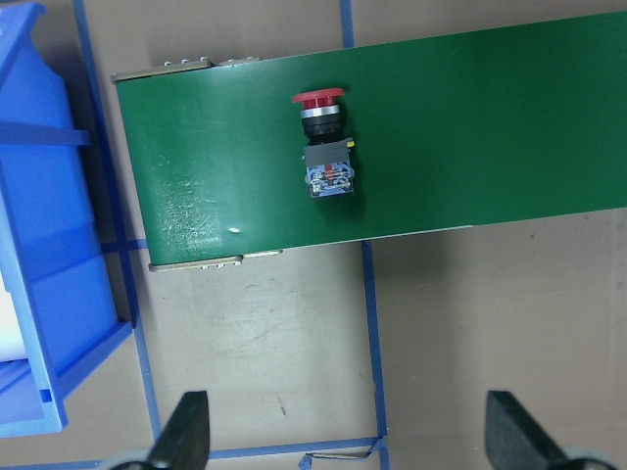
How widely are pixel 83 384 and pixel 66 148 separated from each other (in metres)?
0.249

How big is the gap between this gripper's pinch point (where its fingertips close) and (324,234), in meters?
0.222

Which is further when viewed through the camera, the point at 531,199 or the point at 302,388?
the point at 302,388

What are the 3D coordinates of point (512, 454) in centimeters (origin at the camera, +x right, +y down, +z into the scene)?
(5.4, 6.0, 12.5)

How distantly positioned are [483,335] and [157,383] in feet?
1.125

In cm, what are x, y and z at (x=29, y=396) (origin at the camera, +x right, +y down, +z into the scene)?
(-23.5, 13.1, 37.1)

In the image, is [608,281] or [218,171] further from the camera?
[608,281]

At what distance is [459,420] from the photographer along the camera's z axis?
480mm

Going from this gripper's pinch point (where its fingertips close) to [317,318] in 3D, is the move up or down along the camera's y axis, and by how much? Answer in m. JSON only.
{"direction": "down", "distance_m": 0.026}

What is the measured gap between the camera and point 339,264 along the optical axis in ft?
1.483

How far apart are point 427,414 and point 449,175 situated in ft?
0.865

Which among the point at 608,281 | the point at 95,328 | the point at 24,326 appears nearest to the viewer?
the point at 24,326

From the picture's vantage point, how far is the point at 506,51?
346mm

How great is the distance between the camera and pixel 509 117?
35.6 cm

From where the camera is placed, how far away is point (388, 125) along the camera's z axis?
0.359m

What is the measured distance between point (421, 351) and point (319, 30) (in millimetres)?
326

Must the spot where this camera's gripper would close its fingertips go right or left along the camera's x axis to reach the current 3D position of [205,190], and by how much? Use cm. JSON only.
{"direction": "left", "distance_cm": 10.3}

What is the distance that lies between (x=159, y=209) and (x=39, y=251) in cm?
9.4

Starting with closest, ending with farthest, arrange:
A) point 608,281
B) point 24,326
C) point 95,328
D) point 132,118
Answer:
point 24,326
point 132,118
point 95,328
point 608,281

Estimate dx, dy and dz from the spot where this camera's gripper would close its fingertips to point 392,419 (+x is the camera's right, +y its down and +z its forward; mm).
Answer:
(68, 136, 321)

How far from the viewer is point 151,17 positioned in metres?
0.412

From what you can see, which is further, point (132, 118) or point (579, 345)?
point (579, 345)

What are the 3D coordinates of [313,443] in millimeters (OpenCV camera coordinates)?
(-2, 221, 487)

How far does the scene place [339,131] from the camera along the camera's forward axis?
35.5 centimetres

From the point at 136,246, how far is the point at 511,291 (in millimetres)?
376

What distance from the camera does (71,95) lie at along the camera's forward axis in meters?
0.426

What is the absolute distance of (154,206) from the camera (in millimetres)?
374
